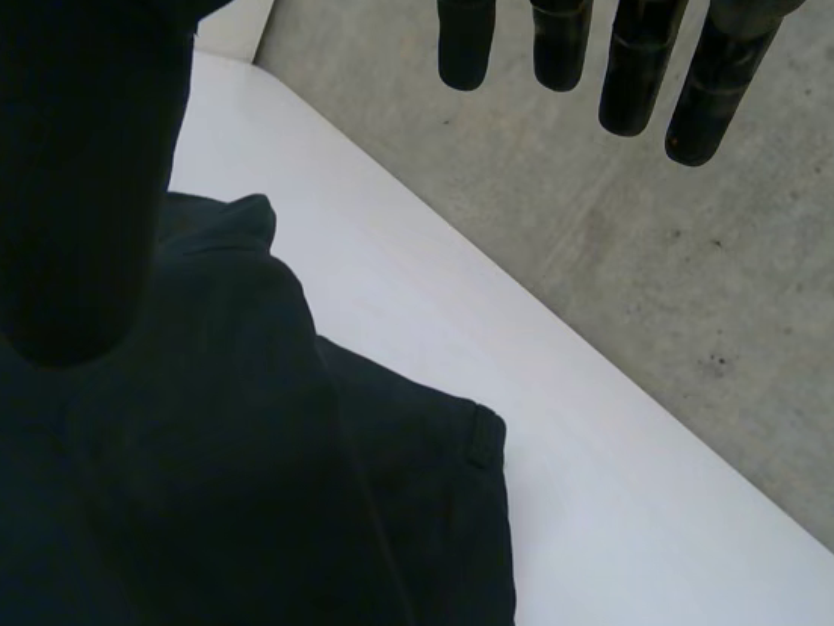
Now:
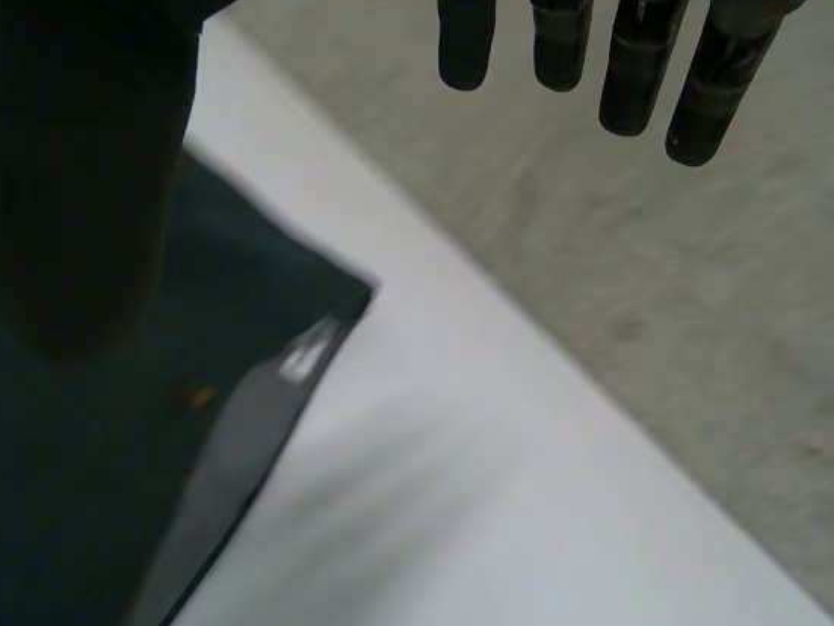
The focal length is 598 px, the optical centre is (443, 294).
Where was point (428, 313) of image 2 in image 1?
[506, 359]
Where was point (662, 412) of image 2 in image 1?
[763, 453]
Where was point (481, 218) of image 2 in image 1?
[550, 257]
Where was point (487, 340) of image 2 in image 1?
[569, 385]
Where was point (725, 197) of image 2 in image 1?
[818, 220]
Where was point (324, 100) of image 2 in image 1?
[382, 149]
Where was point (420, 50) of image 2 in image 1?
[478, 93]
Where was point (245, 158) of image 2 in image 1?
[312, 211]
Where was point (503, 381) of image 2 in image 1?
[591, 428]
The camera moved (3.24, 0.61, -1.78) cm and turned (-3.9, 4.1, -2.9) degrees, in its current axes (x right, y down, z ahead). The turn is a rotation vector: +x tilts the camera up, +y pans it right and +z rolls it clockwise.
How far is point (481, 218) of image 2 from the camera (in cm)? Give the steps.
Same point in image 1: (550, 257)
Lens distortion: small
With the camera's turn undone = (550, 257) rotated by (3.9, -4.1, 2.9) degrees = (510, 221)
Shift in x = 510 − 481 = 29 px
Pixels from centre = 510 − 443 = 67 px
Depth = (focal length × move right − pixels from centre × move ahead) / shift = (598 × 3.24 − 67 × (-1.78)) / 29 = (1937.52 − (-119.26)) / 29 = 2056.78 / 29 = 70.9 cm
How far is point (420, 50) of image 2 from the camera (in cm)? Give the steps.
Same point in image 1: (478, 93)
Lens distortion: small
With the camera's turn undone = (478, 93) rotated by (3.9, -4.1, 2.9) degrees = (447, 48)
Shift in x = 447 − 420 = 27 px
Pixels from centre = 447 − 443 = 4 px
Depth = (focal length × move right − pixels from centre × move ahead) / shift = (598 × 3.24 − 4 × (-1.78)) / 27 = (1937.52 − (-7.12)) / 27 = 1944.64 / 27 = 72.0 cm
